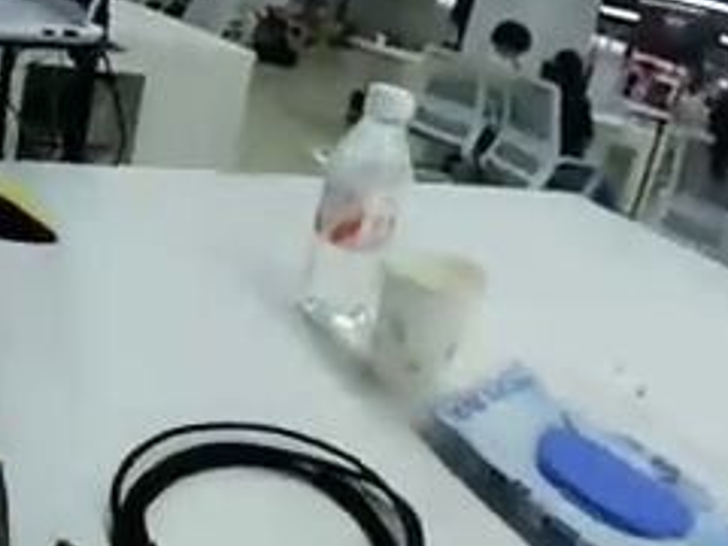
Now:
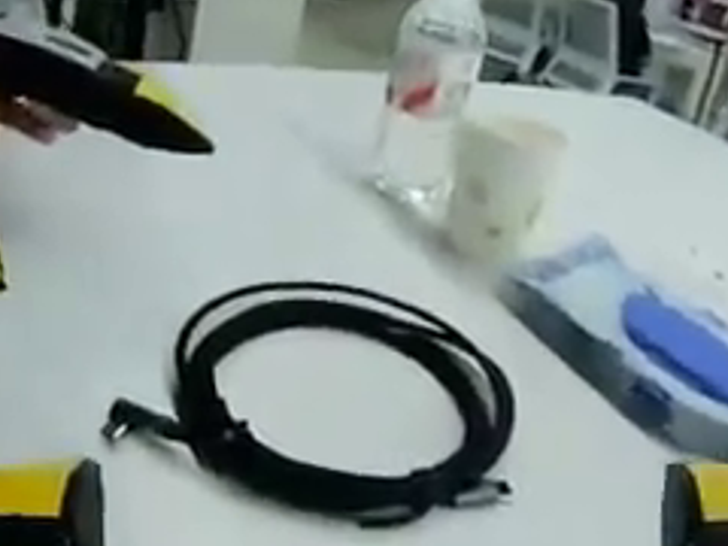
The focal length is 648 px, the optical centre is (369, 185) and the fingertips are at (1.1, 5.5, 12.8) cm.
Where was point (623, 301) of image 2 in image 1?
[539, 436]
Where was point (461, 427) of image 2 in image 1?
out of view
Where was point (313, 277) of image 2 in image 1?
[238, 417]
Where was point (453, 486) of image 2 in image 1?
out of view
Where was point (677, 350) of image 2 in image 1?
[588, 484]
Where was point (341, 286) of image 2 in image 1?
[264, 426]
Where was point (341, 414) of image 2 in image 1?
out of view
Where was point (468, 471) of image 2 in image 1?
out of view
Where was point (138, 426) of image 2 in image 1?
out of view
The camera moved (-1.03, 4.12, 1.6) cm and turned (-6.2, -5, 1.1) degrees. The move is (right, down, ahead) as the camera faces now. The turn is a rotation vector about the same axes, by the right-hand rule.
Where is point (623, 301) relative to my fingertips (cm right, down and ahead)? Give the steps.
In image 1: (539, 436)
Lens distortion: too large to triangulate
Depth ≈ 34.2 cm
Right of the camera ≈ 14.3 cm
Down from the camera ≈ 6.6 cm
Offset = (right, down, depth) - fingertips = (14.3, 6.6, 34.2) - (1.1, 5.5, 12.8) = (13.2, 1.1, 21.4) cm
Is that point where the fingertips would close? no
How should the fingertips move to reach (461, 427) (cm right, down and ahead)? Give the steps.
In image 1: out of view, so can't triangulate
Depth ≈ 25.0 cm
Right of the camera ≈ 3.7 cm
Down from the camera ≈ 9.9 cm
Offset = (right, down, depth) - fingertips = (3.7, 9.9, 25.0) - (1.1, 5.5, 12.8) = (2.6, 4.4, 12.2) cm
Is that point where the fingertips would close? no
